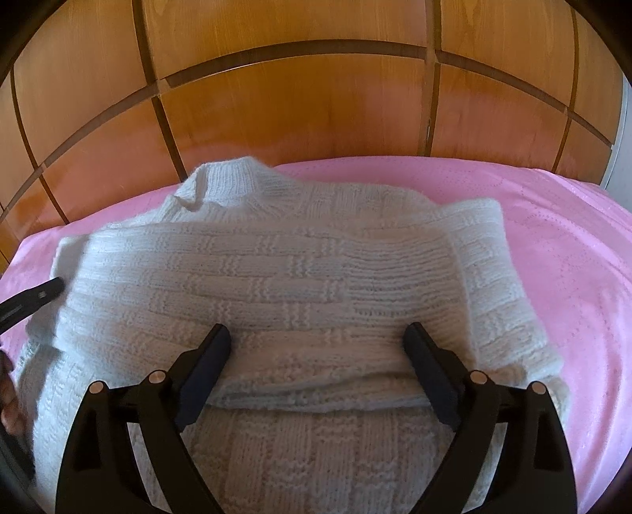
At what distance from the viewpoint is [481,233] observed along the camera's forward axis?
13.1 cm

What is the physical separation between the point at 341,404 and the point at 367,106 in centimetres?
34.0

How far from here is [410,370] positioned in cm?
9.9

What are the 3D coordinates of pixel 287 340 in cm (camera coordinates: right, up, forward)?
(-1.3, -3.6, 11.5)

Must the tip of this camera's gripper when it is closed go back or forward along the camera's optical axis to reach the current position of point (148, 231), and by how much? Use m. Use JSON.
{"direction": "forward", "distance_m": 0.037}

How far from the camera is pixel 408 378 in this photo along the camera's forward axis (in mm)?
97

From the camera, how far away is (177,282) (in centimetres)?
13.8

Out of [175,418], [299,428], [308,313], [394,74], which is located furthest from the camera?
[394,74]

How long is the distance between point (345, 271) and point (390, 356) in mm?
54

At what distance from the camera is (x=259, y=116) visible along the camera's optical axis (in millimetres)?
279

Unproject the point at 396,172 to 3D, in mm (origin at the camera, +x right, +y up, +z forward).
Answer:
(97, 111, 259)

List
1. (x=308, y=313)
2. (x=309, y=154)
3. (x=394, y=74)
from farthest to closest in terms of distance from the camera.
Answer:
(x=309, y=154), (x=394, y=74), (x=308, y=313)

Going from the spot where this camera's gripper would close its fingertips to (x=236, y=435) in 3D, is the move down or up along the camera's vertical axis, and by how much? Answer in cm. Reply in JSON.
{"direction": "down", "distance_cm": 3.6}

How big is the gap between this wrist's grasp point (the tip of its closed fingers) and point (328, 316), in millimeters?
14

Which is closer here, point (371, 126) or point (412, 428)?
point (412, 428)

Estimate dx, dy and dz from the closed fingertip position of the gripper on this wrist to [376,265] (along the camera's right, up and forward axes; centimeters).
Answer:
(3.5, 3.8, 0.9)

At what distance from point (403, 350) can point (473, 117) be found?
388 millimetres

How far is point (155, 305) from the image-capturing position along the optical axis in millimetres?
130

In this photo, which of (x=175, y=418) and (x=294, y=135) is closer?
(x=175, y=418)

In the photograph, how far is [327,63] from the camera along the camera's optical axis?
228 millimetres

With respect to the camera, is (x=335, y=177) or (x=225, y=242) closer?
(x=225, y=242)

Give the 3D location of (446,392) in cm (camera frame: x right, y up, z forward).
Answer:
(4.7, -4.4, 6.9)

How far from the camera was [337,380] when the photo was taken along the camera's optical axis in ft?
0.326

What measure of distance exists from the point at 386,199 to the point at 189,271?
15.4 centimetres

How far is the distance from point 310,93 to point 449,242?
0.261 metres

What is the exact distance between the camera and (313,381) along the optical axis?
3.88 inches

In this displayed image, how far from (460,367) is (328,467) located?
6.4 centimetres
